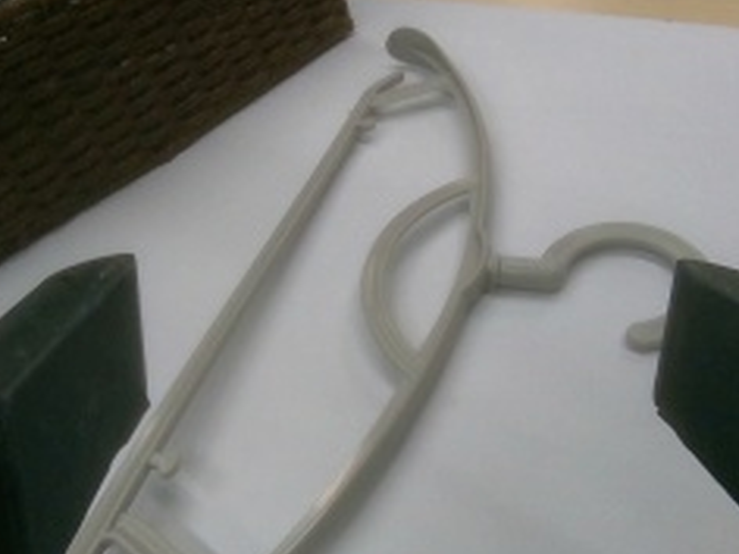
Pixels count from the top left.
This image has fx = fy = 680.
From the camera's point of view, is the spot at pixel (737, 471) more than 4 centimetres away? Yep
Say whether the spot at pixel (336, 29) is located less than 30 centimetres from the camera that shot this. Nope
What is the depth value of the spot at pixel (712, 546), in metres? 0.199 metres
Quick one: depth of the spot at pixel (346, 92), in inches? 17.4 inches
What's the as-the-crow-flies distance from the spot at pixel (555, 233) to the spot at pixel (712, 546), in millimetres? 143 millimetres
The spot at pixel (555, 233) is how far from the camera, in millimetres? 305 millimetres
